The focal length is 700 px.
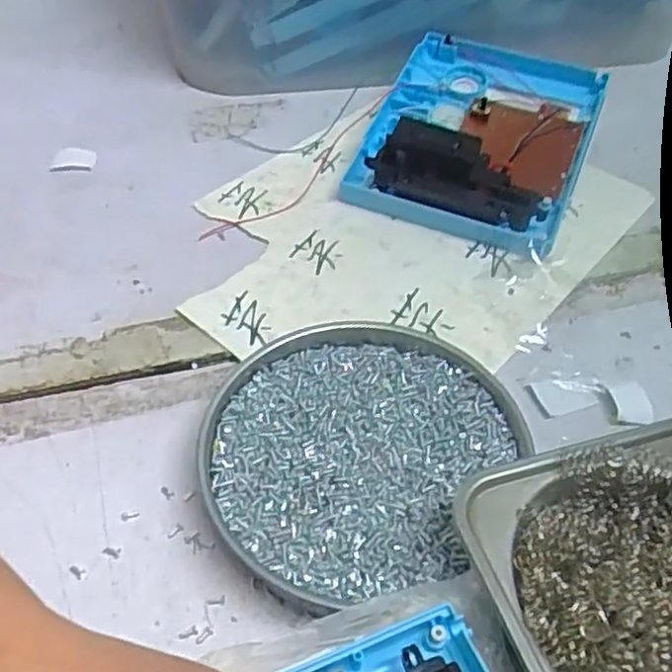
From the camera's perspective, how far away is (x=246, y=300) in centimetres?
37.2

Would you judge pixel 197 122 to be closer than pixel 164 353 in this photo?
No

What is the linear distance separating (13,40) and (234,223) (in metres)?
0.308

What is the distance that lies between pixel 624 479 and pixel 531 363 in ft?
0.329

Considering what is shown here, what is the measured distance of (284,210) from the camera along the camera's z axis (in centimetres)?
43.2

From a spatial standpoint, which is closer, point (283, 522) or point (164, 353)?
point (283, 522)

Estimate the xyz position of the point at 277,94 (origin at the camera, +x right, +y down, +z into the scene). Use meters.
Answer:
(-0.045, -0.185, 0.532)

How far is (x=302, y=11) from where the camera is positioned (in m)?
0.496

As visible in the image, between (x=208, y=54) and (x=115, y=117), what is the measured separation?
0.285 feet

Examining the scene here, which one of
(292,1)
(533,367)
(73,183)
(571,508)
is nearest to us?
(571,508)

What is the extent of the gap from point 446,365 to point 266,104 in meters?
0.287

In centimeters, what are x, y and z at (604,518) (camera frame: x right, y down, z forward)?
(9.9, 6.7, 25.7)

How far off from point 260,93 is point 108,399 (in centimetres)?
30.0

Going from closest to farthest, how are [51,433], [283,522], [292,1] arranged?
[283,522] < [51,433] < [292,1]

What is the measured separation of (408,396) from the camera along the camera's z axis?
325 millimetres

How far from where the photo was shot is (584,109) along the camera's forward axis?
47.7 cm

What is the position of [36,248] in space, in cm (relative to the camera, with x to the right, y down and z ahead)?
(-17.3, -5.1, 40.2)

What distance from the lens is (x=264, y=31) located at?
50.3 cm

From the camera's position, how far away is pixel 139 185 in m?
0.446

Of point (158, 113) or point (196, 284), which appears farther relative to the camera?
point (158, 113)

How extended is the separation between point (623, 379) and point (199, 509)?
21.6 centimetres

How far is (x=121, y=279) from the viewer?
0.384m

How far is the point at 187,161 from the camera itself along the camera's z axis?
0.465m
